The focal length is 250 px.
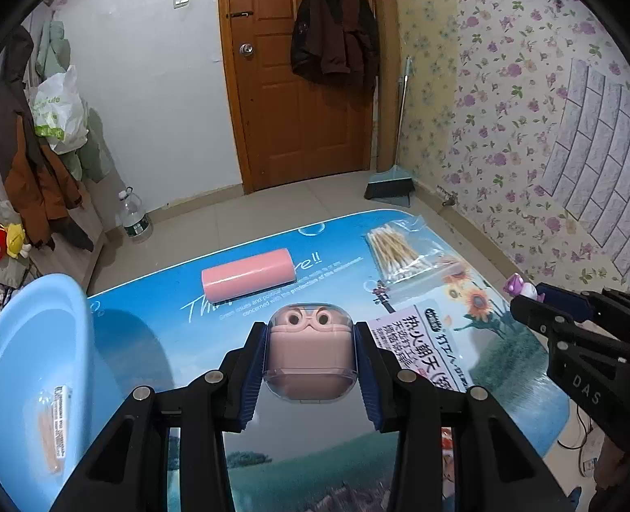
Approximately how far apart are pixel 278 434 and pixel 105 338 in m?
0.211

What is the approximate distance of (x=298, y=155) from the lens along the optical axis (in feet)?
4.833

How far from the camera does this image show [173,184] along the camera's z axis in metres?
1.277

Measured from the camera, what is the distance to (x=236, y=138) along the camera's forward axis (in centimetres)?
125.6

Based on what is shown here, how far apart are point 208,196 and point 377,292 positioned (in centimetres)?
143.0

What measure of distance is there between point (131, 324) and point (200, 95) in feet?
4.270

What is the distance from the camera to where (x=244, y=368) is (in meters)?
0.077

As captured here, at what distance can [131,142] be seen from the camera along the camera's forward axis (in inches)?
39.17

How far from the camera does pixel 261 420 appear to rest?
14.4 centimetres

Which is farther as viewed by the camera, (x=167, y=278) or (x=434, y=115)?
(x=434, y=115)

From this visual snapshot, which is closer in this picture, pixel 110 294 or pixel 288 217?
pixel 110 294

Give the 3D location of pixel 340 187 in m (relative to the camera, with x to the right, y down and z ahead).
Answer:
(0.158, -0.436, 1.535)

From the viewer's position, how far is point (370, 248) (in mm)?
280

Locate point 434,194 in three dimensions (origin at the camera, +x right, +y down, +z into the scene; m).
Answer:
(0.679, -0.353, 1.286)

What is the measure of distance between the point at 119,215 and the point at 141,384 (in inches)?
60.81

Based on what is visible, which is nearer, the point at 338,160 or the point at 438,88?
the point at 438,88

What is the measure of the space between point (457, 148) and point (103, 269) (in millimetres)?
2026

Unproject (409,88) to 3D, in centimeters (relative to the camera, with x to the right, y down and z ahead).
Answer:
(55.2, -98.0, 114.7)

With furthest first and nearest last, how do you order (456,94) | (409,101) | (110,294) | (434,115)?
(409,101), (434,115), (456,94), (110,294)

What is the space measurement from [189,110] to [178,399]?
4.700 ft

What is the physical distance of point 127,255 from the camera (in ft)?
3.728

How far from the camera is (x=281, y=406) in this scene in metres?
0.153

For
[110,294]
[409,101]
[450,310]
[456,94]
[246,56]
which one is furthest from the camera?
[409,101]
